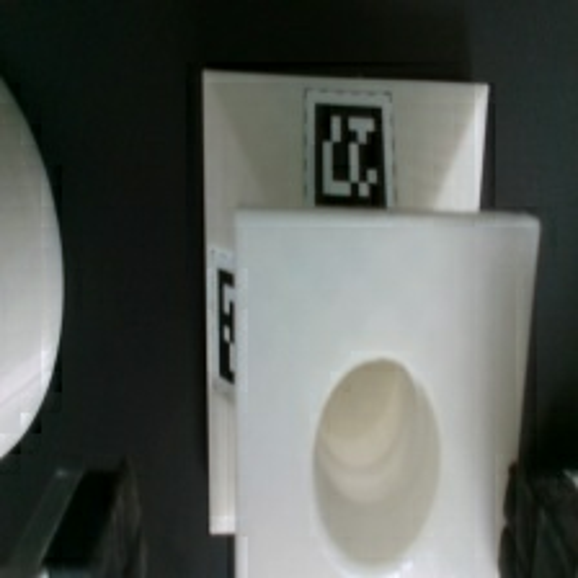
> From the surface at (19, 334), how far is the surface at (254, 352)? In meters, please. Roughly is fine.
Approximately 0.09 meters
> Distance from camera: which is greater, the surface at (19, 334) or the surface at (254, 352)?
The surface at (19, 334)
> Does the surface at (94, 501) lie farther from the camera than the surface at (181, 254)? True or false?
False
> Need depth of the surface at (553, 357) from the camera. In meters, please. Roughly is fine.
Approximately 0.15 meters
